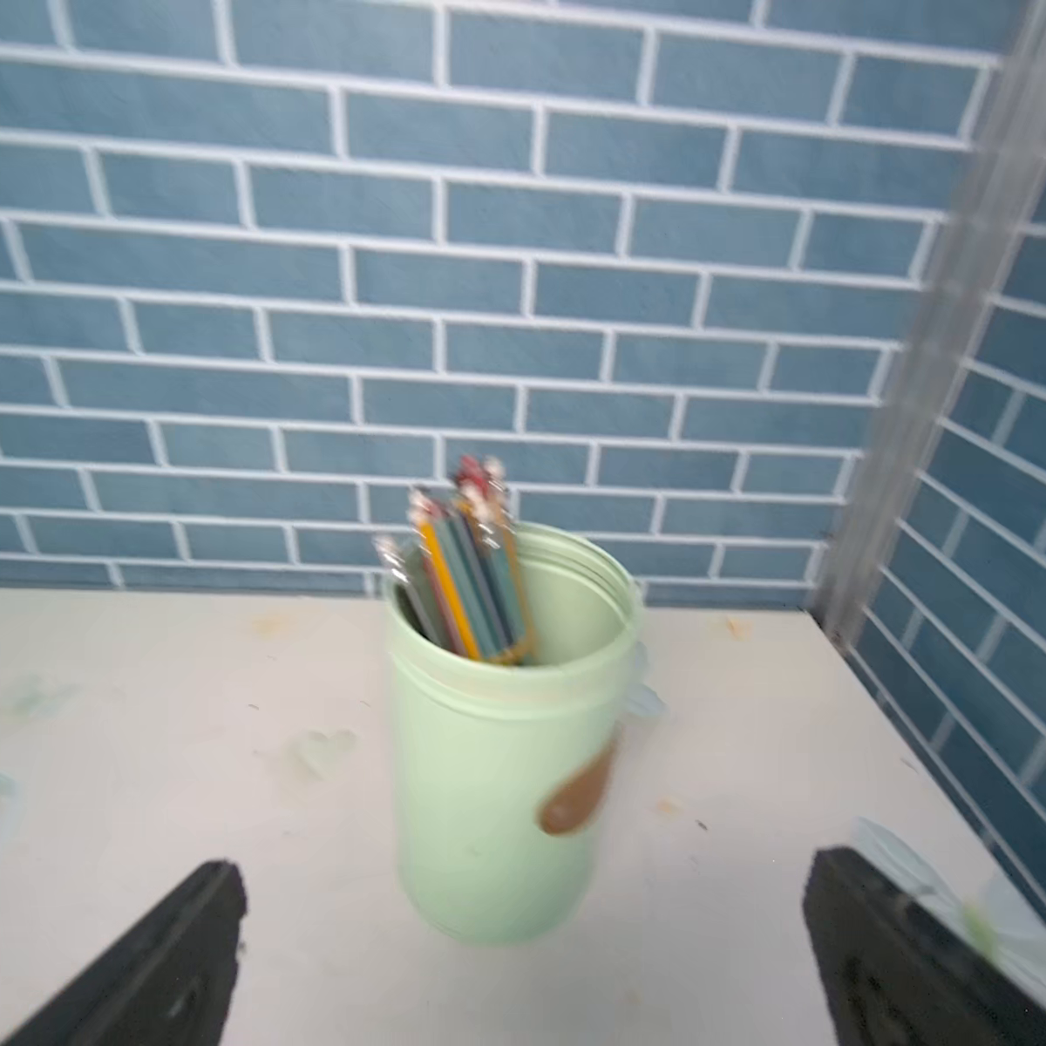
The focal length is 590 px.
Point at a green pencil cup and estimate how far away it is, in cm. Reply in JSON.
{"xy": [506, 738], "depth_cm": 22.1}
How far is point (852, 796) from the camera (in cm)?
37.0
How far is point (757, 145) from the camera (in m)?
0.374
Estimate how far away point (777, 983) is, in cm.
27.6
